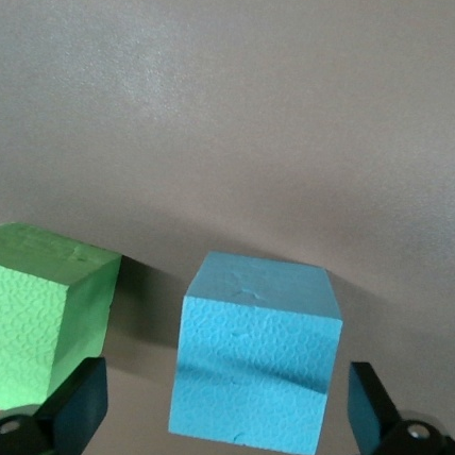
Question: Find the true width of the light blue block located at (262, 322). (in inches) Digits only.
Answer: 2.3

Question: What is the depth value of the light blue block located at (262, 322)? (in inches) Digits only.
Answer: 5.9

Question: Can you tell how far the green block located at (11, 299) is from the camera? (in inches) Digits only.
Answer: 6.2

